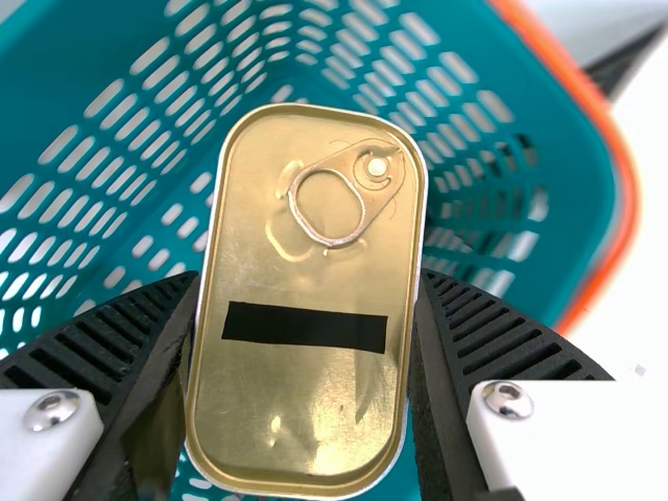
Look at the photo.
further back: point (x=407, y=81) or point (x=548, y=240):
Point (x=407, y=81).
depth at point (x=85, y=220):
28.1 centimeters.
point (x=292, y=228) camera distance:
11.7 centimeters.
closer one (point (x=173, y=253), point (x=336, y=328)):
Point (x=336, y=328).
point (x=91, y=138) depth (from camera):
22.7 centimeters.
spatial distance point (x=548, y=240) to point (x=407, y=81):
15.3 centimeters.
